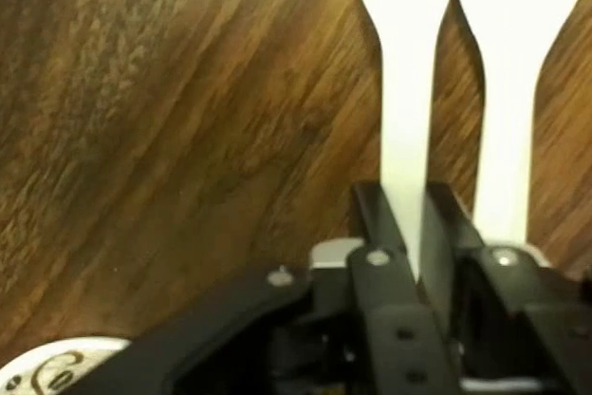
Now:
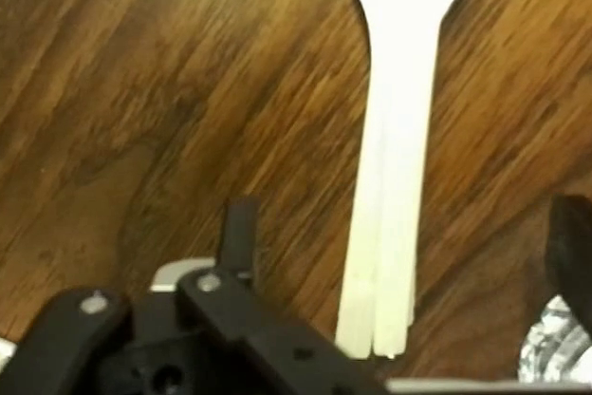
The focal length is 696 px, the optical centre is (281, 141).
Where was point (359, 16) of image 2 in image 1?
[470, 43]
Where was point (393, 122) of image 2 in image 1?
[503, 138]
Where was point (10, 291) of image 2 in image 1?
[151, 302]
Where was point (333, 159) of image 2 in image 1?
[446, 173]
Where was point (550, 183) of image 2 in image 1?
out of view
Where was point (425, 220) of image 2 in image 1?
[531, 227]
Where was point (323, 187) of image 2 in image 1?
hidden
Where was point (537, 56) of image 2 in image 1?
out of view
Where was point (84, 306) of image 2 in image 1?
on the gripper
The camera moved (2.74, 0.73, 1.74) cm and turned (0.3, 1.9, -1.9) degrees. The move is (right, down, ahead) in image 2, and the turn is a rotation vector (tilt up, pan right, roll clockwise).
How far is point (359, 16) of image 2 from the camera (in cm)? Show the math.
Same point in image 1: (470, 43)
Lens distortion: small
With the camera's turn undone = (470, 43) rotated by (-0.3, -1.9, 1.9) degrees = (448, 53)
Parallax in x = 448 - 359 = 89 px
Pixels from centre = 448 - 281 = 167 px
Depth = (focal length * move right - pixels from centre * move ahead) / parallax = (696 * 2.74 - 167 * 1.74) / 89 = (1907.04 - 290.58) / 89 = 1616.46 / 89 = 18.2 cm
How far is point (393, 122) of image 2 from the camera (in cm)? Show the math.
Same point in image 1: (503, 138)
Lens distortion: small
With the camera's turn undone = (503, 138) rotated by (-0.3, -1.9, 1.9) degrees = (478, 149)
Parallax in x = 478 - 393 = 85 px
Pixels from centre = 478 - 281 = 197 px
Depth = (focal length * move right - pixels from centre * move ahead) / parallax = (696 * 2.74 - 197 * 1.74) / 85 = (1907.04 - 342.78) / 85 = 1564.26 / 85 = 18.4 cm
